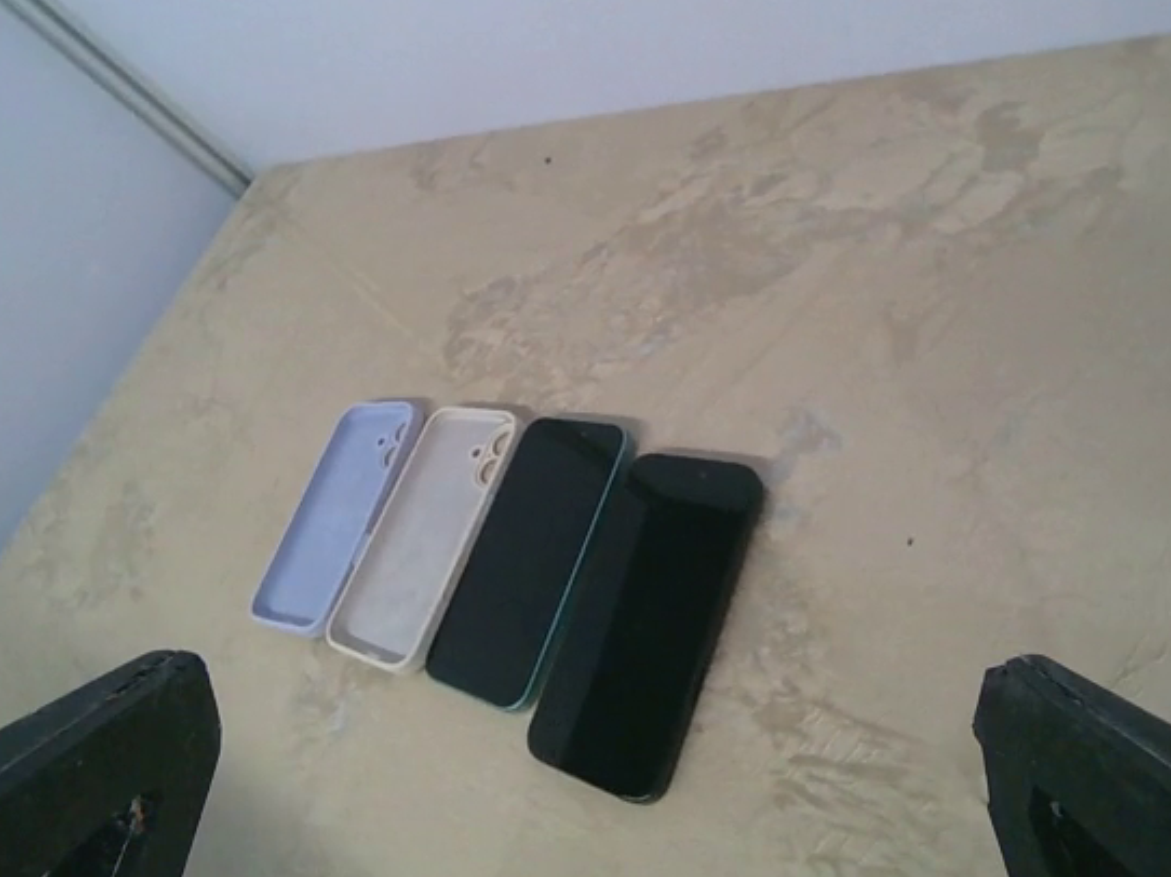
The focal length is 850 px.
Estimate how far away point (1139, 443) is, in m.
0.300
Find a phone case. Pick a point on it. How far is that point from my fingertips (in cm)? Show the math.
Where the fingertips would meet: pixel (595, 702), depth ≈ 9.6 cm
Phone case: pixel (396, 595), depth ≈ 45.8 cm
Ahead = object depth − fingertip depth = 45.8 − 9.6 = 36.2 cm
Right of the fingertips ≈ -10.6 cm
Down from the fingertips ≈ 6.8 cm
Total distance = √(ahead² + right² + down²) = √(36.2² + (-10.6)² + 6.8²) = 38.3 cm
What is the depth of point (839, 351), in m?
0.391
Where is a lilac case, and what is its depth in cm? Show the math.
Location: (370, 443)
Opposite edges: (281, 629), (390, 402)
Size in the image = √((390 − 281)² + (629 − 402)²) = 252 px
True size ≈ 15.3 cm
Distance = focal length × true size / size in the image = 850 × 15.3 / 252 = 51.6 cm
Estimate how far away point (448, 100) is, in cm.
66.8
